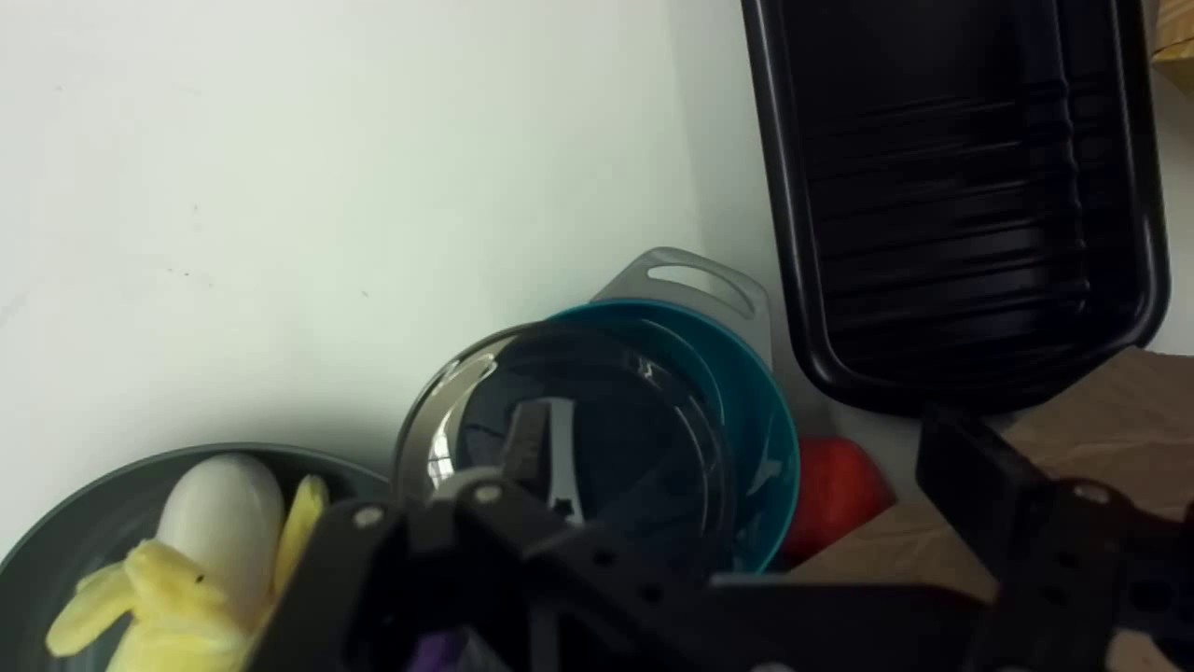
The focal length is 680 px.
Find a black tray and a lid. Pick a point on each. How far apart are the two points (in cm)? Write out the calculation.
Black tray: at (955, 113), depth: about 29.5 cm
Lid: at (631, 468), depth: about 21.6 cm
Offset in the image plane: about 19.8 cm
Depth offset = 29.5 - 21.6 = 7.9 cm
Distance = sqrt(offset in the image plane^2 + depth offset^2) = sqrt(19.8^2 + 7.9^2) = 21.3 cm
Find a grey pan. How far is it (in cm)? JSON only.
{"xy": [85, 535], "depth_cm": 29.6}
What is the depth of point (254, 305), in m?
0.306
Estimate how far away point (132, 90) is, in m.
0.298
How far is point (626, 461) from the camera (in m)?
0.216
